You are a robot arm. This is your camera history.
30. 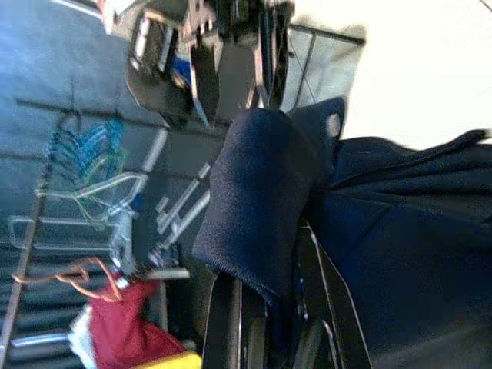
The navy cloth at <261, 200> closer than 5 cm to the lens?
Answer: no
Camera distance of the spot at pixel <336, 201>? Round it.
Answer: It's 11 cm away.
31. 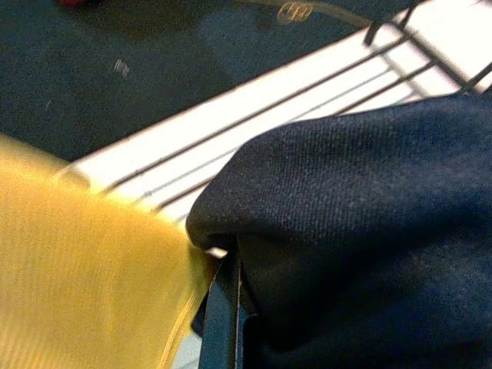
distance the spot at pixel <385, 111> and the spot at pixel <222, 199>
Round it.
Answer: The distance is about 4 cm.
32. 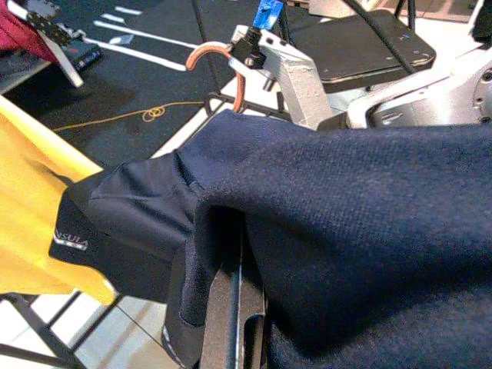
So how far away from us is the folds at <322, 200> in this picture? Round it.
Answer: Roughly 6 cm.
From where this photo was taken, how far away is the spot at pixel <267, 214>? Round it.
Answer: 7 cm.
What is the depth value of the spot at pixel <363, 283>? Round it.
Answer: Approximately 6 cm.
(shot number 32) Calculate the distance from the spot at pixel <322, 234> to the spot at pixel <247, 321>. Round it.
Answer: 3 cm or so.
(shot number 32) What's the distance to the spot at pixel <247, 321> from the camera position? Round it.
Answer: It's about 7 cm away.
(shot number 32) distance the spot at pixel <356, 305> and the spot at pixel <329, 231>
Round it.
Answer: roughly 2 cm
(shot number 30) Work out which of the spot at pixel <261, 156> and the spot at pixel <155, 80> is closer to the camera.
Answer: That would be the spot at pixel <261, 156>.
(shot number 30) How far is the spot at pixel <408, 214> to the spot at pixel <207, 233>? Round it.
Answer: About 7 cm apart.
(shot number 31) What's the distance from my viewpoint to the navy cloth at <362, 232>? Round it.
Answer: I'd say 6 cm.
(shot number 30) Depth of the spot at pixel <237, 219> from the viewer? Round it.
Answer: Its depth is about 8 cm.
